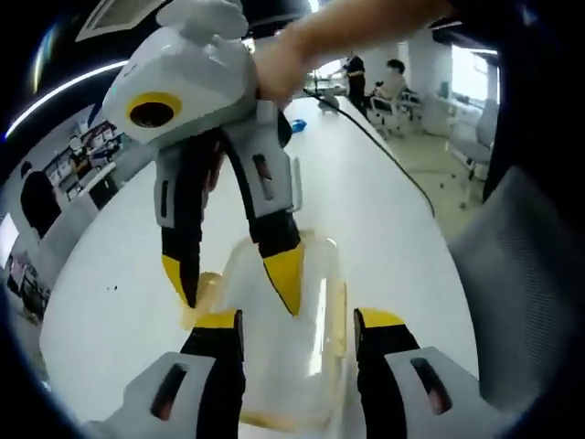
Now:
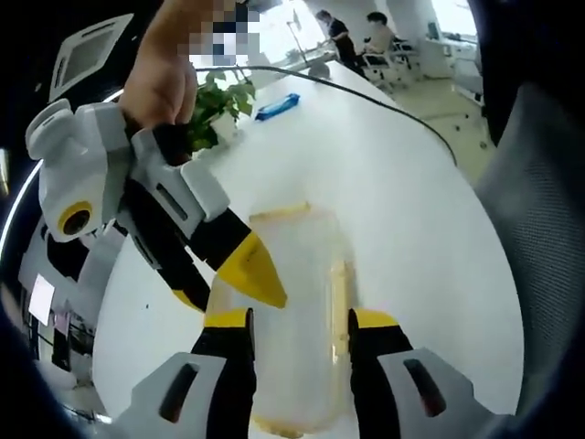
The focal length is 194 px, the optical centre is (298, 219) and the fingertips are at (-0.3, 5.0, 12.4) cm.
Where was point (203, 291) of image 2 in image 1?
[193, 277]
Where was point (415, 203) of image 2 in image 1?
[396, 248]
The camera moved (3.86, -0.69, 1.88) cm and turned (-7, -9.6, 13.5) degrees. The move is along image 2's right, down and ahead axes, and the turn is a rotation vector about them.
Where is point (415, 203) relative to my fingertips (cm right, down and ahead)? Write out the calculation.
Match in image 1: (396, 248)
Lens distortion: too large to triangulate
Estimated depth ≈ 19.9 cm
Right of the camera ≈ 13.8 cm
Down from the camera ≈ -1.9 cm
From the fingertips = (right, down, depth) − fingertips = (13.8, -1.9, 19.9) − (-0.3, 5.0, 12.4) = (14.1, -6.9, 7.5) cm
Would the fingertips close on that exact spot? no
